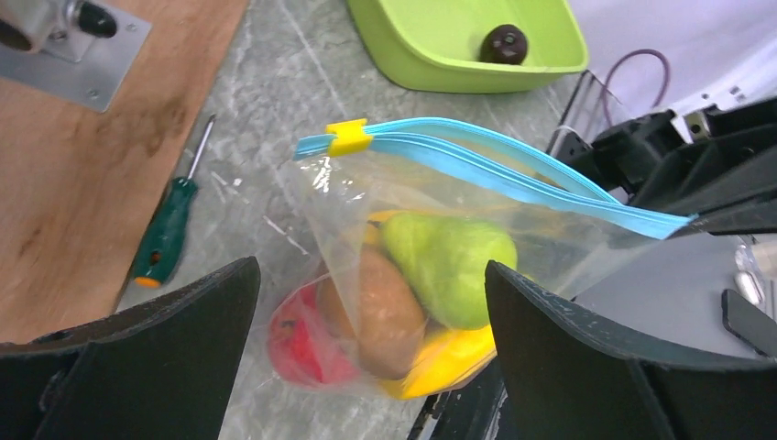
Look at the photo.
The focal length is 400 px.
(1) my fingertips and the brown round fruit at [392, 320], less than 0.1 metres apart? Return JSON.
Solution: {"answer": true}
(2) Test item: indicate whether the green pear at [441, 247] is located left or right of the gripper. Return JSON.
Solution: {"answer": "right"}
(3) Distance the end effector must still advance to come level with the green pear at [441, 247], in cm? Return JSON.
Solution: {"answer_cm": 5.3}
